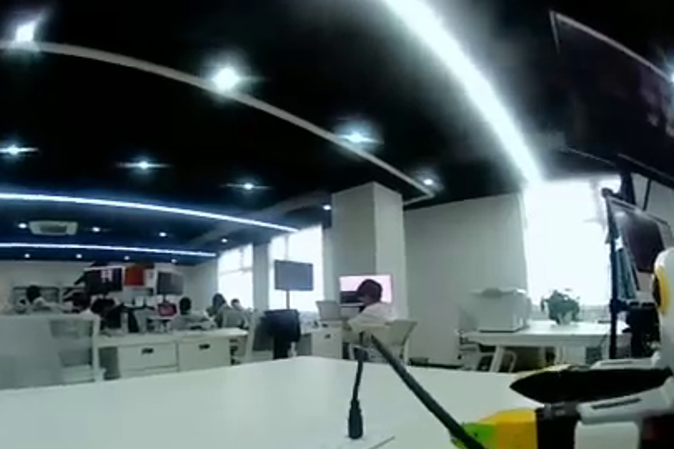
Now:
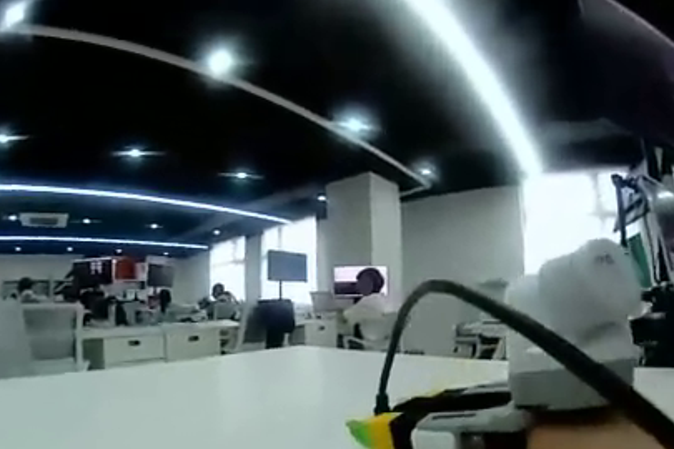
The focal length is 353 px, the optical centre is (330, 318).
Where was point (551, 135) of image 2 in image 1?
[550, 143]
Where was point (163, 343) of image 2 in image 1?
[176, 351]
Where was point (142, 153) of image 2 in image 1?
[150, 165]
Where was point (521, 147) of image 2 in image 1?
[520, 155]
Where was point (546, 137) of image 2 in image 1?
[545, 145]
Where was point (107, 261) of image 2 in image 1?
[117, 270]
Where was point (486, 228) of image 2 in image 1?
[488, 236]
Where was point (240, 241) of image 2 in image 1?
[247, 250]
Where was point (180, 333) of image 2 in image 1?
[191, 341]
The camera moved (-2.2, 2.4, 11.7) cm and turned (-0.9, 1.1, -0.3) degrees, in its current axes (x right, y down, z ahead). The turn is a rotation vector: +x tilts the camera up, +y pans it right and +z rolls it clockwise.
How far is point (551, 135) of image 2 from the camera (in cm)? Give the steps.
In image 1: (550, 143)
Lens distortion: too large to triangulate
Estimated depth ≈ 313.4 cm
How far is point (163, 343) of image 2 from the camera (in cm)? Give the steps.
In image 1: (176, 351)
Lens distortion: too large to triangulate
Estimated depth ≈ 206.1 cm
